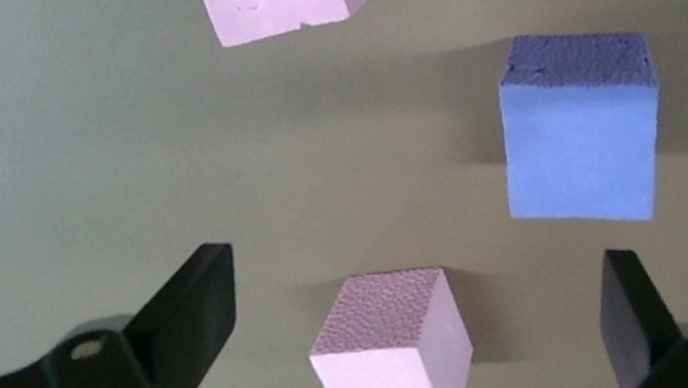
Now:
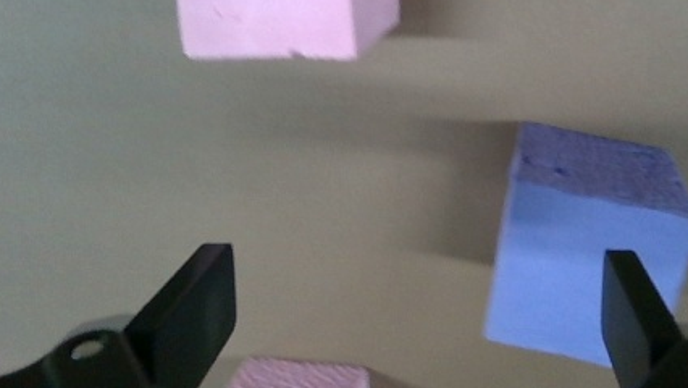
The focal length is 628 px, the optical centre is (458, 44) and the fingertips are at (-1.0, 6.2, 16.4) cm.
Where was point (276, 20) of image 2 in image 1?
[283, 2]
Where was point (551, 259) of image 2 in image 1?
[547, 142]
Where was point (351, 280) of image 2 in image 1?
[409, 198]
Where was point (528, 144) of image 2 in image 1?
[516, 55]
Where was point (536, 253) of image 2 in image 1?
[534, 140]
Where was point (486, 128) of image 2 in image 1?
[486, 48]
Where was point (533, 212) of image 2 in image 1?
[522, 108]
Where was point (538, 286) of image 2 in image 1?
[543, 166]
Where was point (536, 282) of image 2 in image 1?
[540, 163]
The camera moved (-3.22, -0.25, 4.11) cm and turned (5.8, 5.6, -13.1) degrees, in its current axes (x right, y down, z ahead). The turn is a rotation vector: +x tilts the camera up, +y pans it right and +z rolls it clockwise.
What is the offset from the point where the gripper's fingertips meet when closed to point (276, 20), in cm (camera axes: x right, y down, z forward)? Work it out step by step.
Match in image 1: (283, 2)
Lens distortion: small
Corrected for the turn = (283, 2) rotated by (-5.8, -5.6, 13.1) degrees = (224, 18)
Parallax in x = 224 − 276 = -52 px
Pixels from centre = 224 − 458 = -234 px
Depth = (focal length × move right − pixels from centre × move ahead) ÷ parallax = (628 × (-3.22) − (-234) × 4.11) ÷ (-52) = (-2022.16 − (-961.74)) ÷ (-52) = -1060.42 ÷ (-52) = 20.4 cm
Right of the camera = (x − centre x) × depth ÷ focal length = (276 − 458) × 20.4 ÷ 628 = -5.9 cm
Down from the camera = (y − centre y) × depth ÷ focal length = (20 − 44) × 20.4 ÷ 628 = -0.8 cm
From the fingertips = (right, down, depth) − fingertips = (-5.9, -0.8, 20.4) − (-1.0, 6.2, 16.4) = (-4.9, -7.0, 4.0) cm
Between the fingers? no
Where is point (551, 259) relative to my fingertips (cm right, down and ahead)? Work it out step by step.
Match in image 1: (547, 142)
Lens distortion: small
Corrected for the turn = (547, 142) rotated by (-5.8, -5.6, 13.1) degrees = (455, 218)
Parallax in x = 455 − 551 = -96 px
Pixels from centre = 455 − 458 = -3 px
Depth = (focal length × move right − pixels from centre × move ahead) ÷ parallax = (628 × (-3.22) − (-3) × 4.11) ÷ (-96) = (-2022.16 − (-12.33)) ÷ (-96) = -2009.83 ÷ (-96) = 20.9 cm
Right of the camera = (x − centre x) × depth ÷ focal length = (551 − 458) × 20.9 ÷ 628 = 3.1 cm
Down from the camera = (y − centre y) × depth ÷ focal length = (259 − 44) × 20.9 ÷ 628 = 7.2 cm
From the fingertips = (right, down, depth) − fingertips = (3.1, 7.2, 20.9) − (-1.0, 6.2, 16.4) = (4.1, 1.0, 4.5) cm
Between the fingers? no
